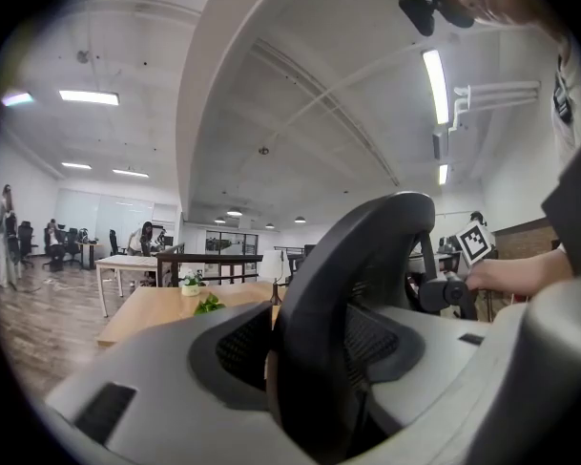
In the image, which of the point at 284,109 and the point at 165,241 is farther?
the point at 165,241

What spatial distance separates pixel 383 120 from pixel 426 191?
344.6 cm

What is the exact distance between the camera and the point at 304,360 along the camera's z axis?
0.303 feet

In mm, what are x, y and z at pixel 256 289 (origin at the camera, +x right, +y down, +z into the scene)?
(-326, 540, 1291)

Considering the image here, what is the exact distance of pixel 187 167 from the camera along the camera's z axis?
180.2 centimetres

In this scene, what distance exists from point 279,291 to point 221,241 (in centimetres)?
595.5

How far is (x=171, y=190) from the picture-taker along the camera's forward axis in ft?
13.799

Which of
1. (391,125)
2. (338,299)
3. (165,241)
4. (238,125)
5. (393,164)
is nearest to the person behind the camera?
(338,299)

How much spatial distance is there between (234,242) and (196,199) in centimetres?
281.5

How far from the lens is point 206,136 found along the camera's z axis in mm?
2663

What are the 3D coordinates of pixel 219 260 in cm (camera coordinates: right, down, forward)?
(-75.3, 29.5, 144.4)

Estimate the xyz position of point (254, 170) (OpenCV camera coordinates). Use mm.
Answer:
(-1144, -1937, 4238)

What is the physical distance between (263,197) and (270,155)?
2.941m

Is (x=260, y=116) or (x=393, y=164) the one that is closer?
(x=260, y=116)

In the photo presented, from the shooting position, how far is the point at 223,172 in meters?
4.298

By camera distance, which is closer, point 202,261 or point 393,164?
point 202,261

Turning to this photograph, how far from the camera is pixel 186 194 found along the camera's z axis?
2.861m

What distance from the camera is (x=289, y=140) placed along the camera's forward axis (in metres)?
2.988

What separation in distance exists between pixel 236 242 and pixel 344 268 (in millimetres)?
7036

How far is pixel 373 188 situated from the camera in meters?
5.002

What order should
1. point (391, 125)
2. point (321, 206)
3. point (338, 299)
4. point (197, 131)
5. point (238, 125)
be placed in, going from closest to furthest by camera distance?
point (338, 299)
point (197, 131)
point (391, 125)
point (238, 125)
point (321, 206)

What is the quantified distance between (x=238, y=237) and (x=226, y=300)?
239.55 inches

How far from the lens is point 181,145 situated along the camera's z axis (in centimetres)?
131.7
